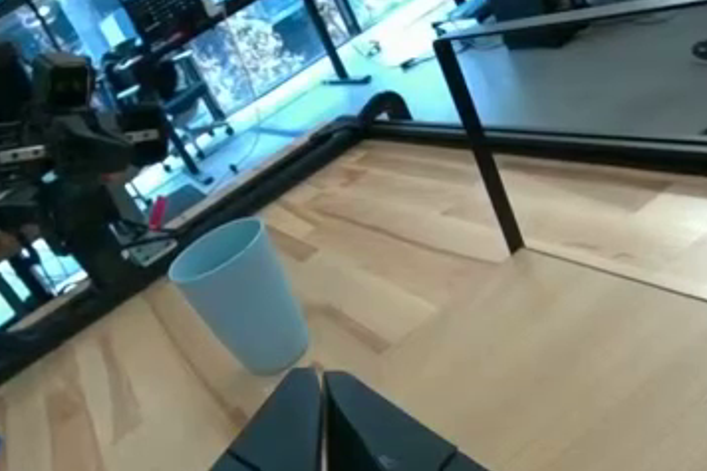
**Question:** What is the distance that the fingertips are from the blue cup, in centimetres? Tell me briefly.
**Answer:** About 33.8 cm from the blue cup.

